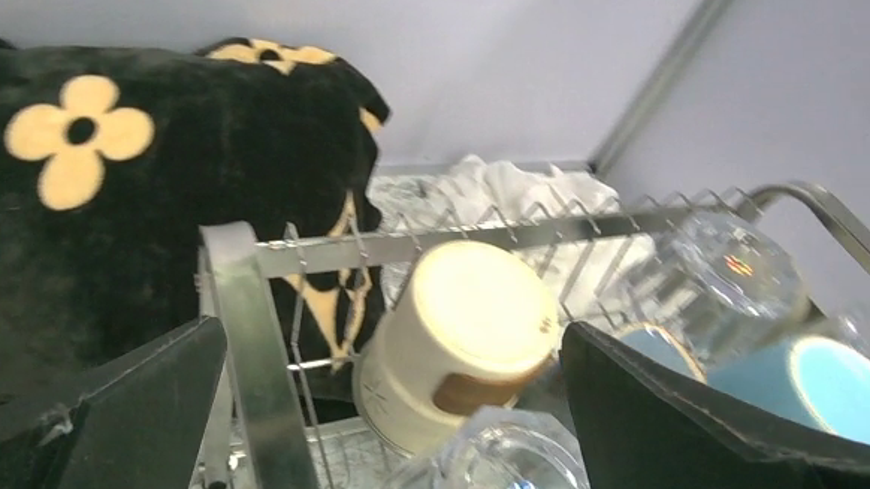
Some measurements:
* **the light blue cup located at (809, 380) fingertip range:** 0.189 m
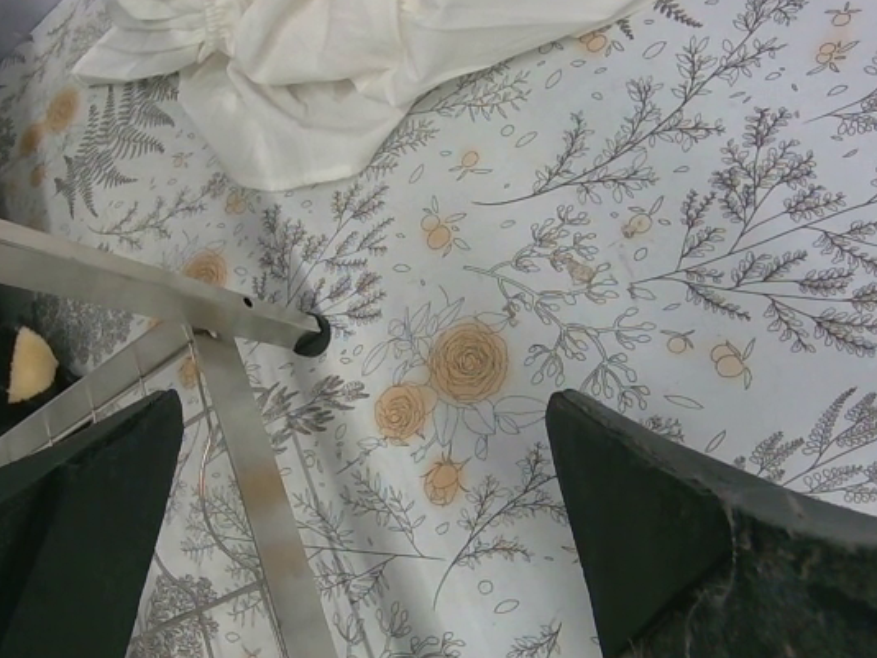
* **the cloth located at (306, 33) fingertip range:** 0.262 m
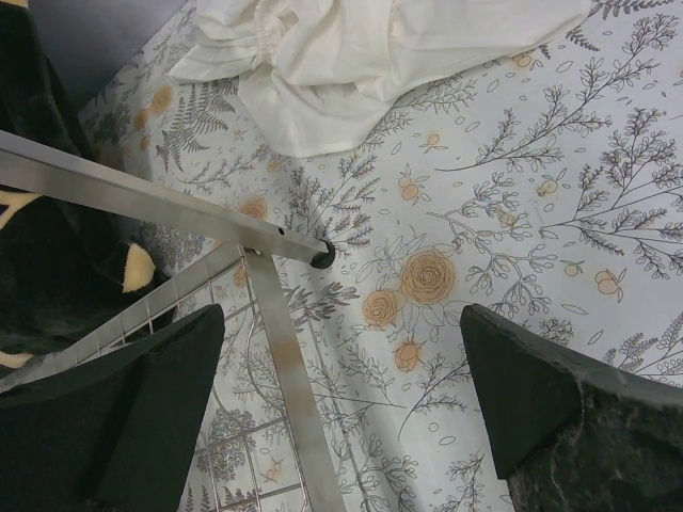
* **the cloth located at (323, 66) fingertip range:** 0.253 m
